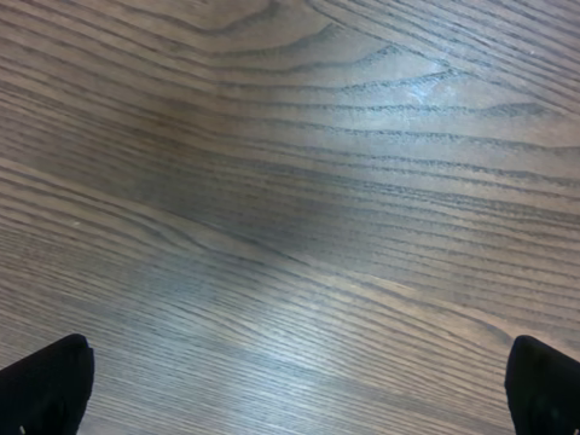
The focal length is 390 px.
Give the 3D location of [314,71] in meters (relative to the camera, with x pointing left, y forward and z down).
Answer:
(-0.013, 0.199, -0.074)

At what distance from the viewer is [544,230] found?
0.722 feet

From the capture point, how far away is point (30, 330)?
0.803 feet

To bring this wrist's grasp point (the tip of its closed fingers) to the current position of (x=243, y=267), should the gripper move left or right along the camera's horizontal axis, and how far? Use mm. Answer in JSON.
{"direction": "left", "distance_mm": 27}

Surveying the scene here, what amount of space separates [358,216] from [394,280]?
46 mm

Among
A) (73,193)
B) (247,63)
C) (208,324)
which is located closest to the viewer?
(247,63)

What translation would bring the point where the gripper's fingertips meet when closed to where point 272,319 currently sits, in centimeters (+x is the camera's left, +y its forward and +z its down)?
(1.1, 14.4, 2.8)

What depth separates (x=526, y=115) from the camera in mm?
202

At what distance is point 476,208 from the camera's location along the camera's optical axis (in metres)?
0.22

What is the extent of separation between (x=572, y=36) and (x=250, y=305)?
8.73 inches

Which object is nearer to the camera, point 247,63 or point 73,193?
point 247,63

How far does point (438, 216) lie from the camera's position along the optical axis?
0.22m

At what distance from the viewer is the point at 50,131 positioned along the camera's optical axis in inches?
8.24

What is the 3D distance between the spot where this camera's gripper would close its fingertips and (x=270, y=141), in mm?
136

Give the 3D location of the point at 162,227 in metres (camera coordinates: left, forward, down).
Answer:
(0.072, 0.224, 0.006)

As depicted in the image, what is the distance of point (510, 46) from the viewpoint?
19.3 centimetres

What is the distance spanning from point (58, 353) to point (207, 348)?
0.17 metres

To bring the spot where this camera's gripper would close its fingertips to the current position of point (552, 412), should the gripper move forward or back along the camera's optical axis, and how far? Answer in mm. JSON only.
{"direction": "back", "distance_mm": 18}

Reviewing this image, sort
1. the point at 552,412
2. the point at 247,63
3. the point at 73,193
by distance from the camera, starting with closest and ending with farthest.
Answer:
1. the point at 552,412
2. the point at 247,63
3. the point at 73,193

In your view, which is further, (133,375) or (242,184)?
(133,375)

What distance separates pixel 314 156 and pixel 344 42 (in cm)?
5.8

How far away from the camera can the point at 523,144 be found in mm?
207

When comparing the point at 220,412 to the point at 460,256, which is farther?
the point at 220,412

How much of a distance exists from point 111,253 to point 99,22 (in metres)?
0.12

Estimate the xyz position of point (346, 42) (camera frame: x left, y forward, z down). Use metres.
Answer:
(-0.028, 0.195, -0.087)

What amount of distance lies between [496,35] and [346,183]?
0.340 ft

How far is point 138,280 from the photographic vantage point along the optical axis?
0.23 meters
